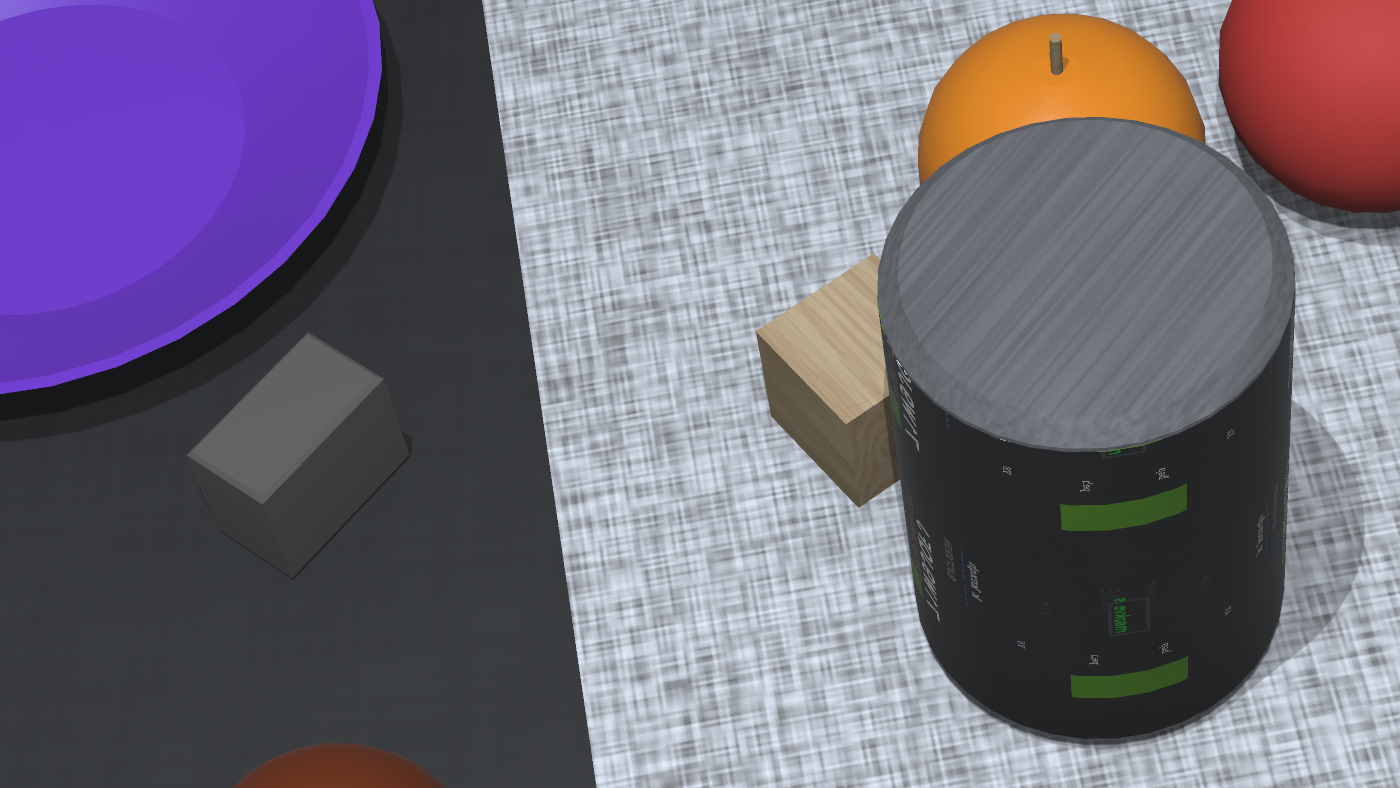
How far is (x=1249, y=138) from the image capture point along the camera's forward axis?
0.72 m

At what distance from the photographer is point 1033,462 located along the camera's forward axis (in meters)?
0.59

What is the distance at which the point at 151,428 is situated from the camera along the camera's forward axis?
74.2 cm

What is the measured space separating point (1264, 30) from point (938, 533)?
144 millimetres

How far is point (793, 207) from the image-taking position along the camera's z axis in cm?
75.6

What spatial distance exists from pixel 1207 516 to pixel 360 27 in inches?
10.17

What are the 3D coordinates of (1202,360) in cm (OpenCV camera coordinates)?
(8.7, -0.6, 58.4)

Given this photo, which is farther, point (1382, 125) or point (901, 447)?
point (1382, 125)

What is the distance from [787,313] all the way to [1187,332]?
0.428ft

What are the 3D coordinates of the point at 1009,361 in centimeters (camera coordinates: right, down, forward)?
(5.4, -0.6, 58.9)

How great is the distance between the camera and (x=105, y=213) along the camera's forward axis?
774 millimetres

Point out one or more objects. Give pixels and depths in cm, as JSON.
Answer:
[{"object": "block", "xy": [299, 454], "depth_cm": 69.5}]

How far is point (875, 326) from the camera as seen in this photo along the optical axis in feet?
2.28

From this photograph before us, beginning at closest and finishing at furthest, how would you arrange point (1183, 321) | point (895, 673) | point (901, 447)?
point (1183, 321), point (901, 447), point (895, 673)

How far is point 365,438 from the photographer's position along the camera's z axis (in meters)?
0.71

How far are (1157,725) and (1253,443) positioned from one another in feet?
0.27

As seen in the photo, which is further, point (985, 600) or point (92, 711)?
point (92, 711)

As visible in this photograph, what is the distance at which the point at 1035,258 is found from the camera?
601 mm
